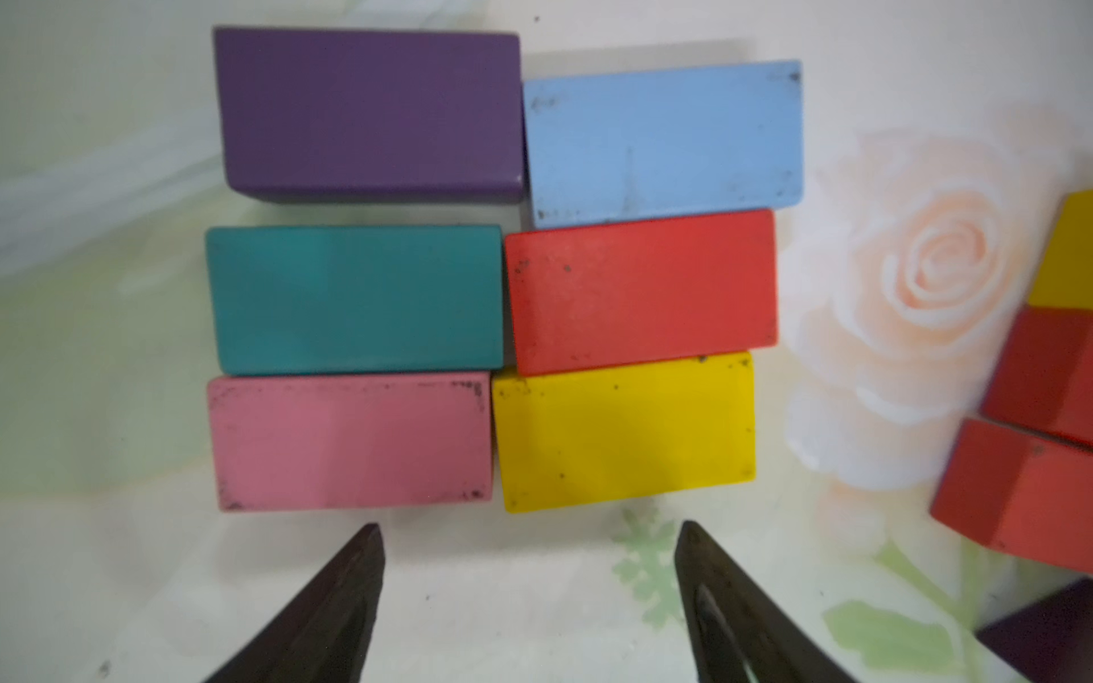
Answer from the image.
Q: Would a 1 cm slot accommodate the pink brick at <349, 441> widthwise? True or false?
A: false
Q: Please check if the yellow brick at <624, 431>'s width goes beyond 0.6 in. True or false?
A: true
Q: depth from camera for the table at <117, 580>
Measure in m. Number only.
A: 0.098
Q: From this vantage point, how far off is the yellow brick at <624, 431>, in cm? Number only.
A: 8.7
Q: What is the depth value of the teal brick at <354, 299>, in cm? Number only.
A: 8.0
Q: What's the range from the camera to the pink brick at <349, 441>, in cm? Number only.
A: 8.3
